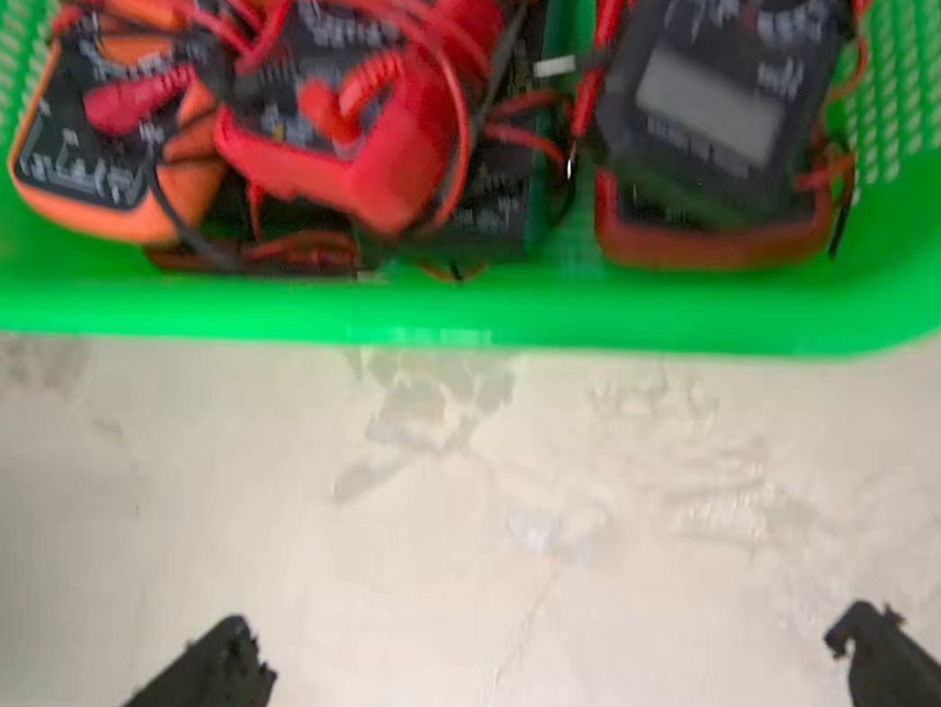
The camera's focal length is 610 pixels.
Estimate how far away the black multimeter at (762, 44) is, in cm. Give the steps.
True span ≈ 6.6 cm
Opposite edges: (635, 2), (836, 68)
Span in the image = √((836 − 635)² + (68 − 2)²) = 212 px
Depth = focal length × true span ÷ span in the image = 610 × 6.6 ÷ 212 = 19.0 cm
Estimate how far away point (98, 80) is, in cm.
23.4
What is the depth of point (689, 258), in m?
0.234
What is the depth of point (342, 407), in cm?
27.8
